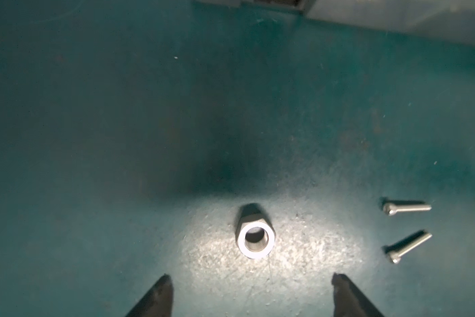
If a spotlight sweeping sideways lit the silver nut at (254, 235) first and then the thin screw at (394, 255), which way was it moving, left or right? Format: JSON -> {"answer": "right"}
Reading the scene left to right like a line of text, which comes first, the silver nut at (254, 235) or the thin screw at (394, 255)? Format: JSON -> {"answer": "the silver nut"}
